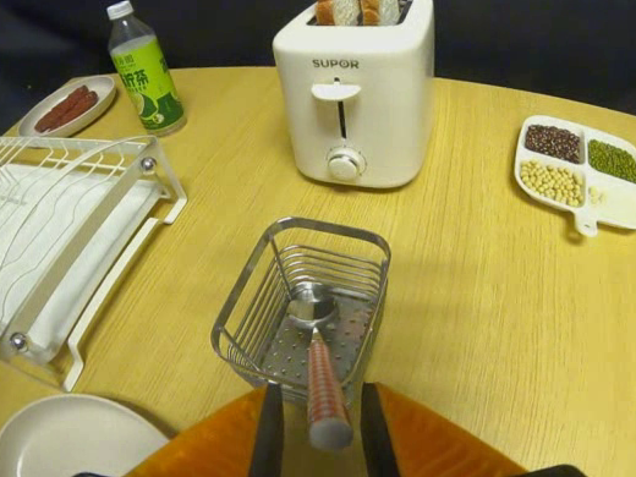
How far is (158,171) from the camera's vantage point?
0.406m

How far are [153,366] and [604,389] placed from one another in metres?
0.339

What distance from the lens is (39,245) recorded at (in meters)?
0.360

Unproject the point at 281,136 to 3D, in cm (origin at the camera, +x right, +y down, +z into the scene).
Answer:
(-4.2, -13.5, 44.8)

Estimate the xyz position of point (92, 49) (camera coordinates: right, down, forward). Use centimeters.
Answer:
(-49.4, -46.7, 67.7)

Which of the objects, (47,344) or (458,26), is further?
(458,26)

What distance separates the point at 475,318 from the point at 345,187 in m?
0.186

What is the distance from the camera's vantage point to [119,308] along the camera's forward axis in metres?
0.314

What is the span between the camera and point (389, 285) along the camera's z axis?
0.303 m

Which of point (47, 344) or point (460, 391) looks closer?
point (460, 391)

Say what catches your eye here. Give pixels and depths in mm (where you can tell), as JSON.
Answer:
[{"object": "spoon", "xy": [324, 382]}, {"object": "green bottle", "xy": [144, 73], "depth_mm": 410}, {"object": "white toaster", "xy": [355, 92], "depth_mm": 273}, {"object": "pale plate", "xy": [70, 442], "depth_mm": 226}, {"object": "white dish rack", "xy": [33, 240], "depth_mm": 367}, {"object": "wire basket", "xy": [266, 313]}]

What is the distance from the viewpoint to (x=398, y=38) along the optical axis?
0.853 ft

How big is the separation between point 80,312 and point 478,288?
0.332 m

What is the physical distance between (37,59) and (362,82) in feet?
3.052

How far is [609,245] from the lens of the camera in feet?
0.971

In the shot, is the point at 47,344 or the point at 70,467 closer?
the point at 70,467

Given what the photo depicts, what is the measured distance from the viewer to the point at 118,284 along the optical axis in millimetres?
332

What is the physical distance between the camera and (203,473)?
82 mm
